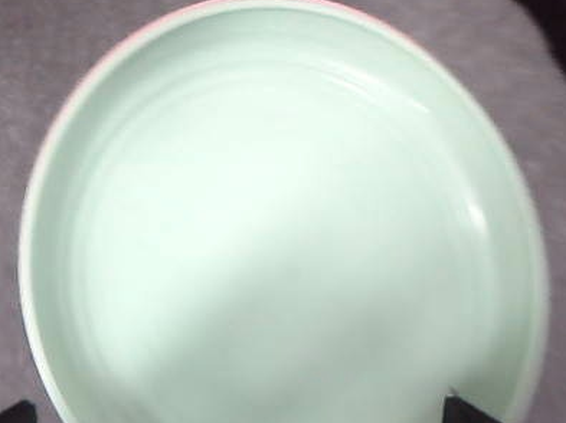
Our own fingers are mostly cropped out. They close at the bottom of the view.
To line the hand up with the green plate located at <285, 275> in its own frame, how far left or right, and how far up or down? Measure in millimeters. Right by 18 millimeters, then down by 27 millimeters.
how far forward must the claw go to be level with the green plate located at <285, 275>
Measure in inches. Approximately 5.5 inches.
